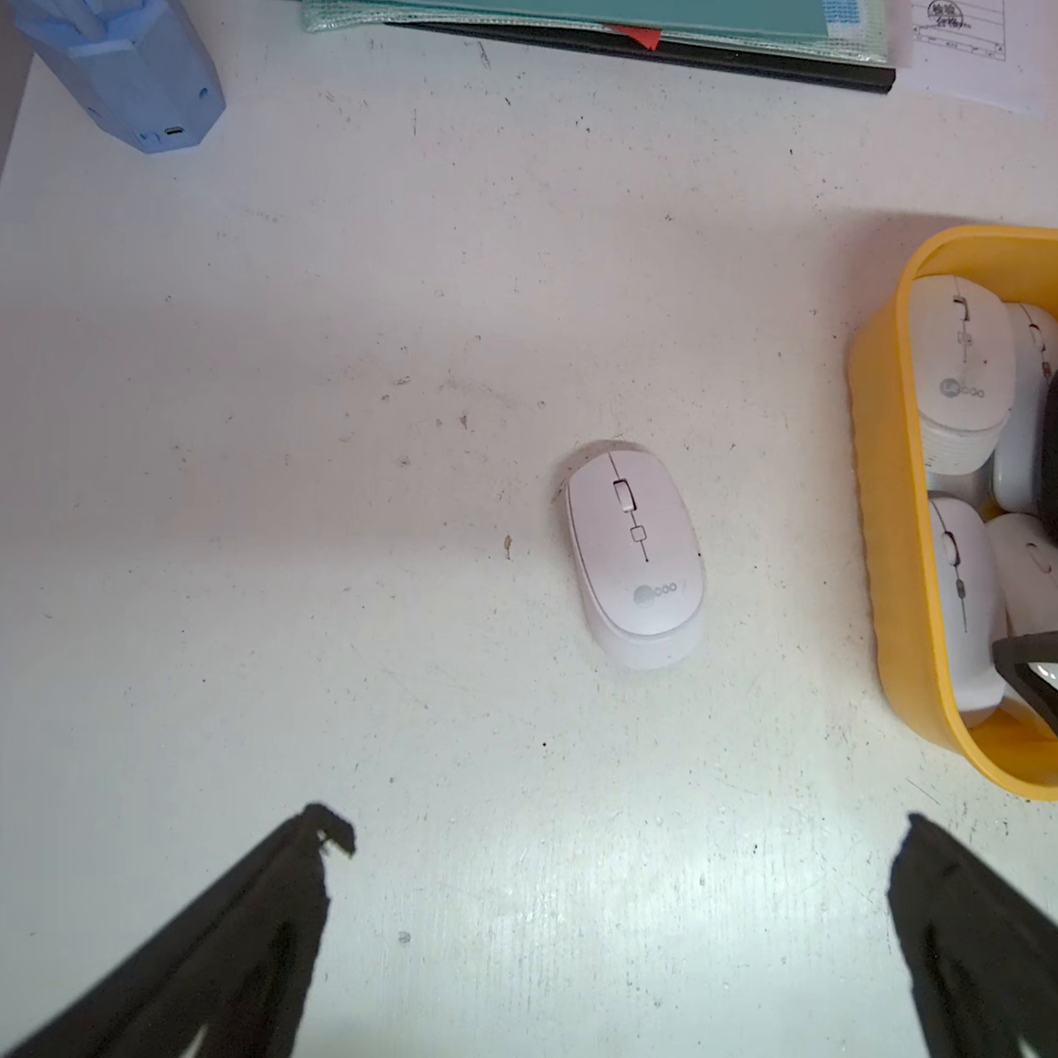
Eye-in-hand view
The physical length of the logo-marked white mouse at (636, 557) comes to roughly 103 millimeters.
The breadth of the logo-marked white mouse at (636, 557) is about 58 millimeters.
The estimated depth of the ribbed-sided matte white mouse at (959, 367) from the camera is 281 millimeters.
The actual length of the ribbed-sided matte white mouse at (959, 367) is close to 94 millimeters.
